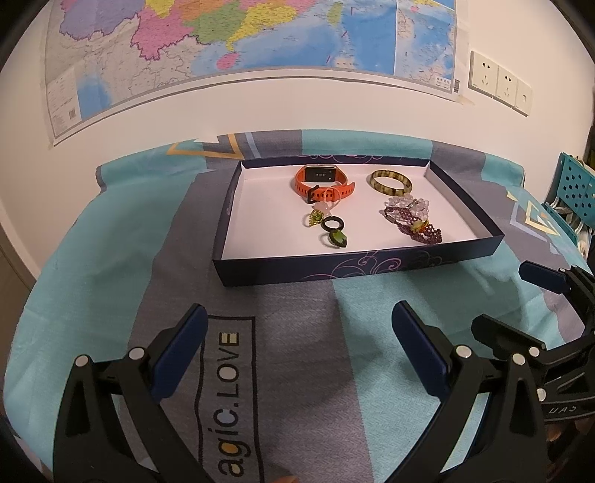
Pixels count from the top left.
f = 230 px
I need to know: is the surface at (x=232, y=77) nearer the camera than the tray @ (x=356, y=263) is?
no
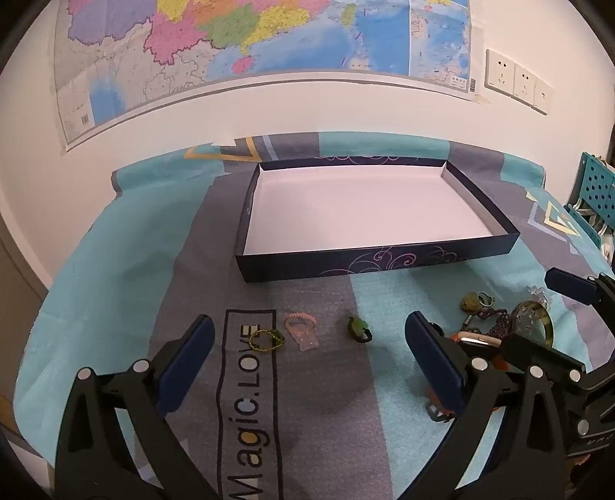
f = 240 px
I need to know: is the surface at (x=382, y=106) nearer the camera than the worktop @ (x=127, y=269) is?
no
